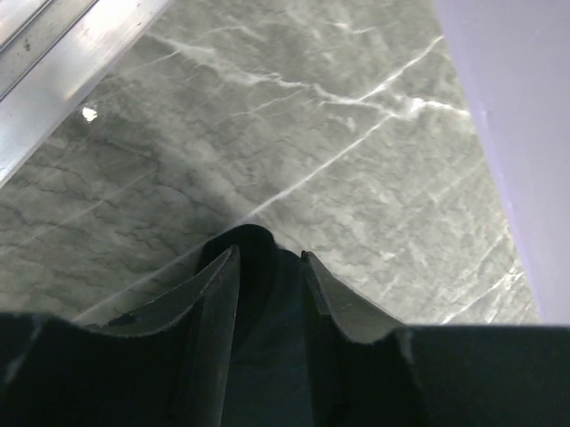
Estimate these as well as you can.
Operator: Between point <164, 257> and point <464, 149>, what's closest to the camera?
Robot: Point <164, 257>.
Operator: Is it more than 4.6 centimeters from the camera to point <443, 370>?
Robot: No.
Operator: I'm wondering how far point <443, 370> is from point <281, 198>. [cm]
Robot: 15.7 centimeters.
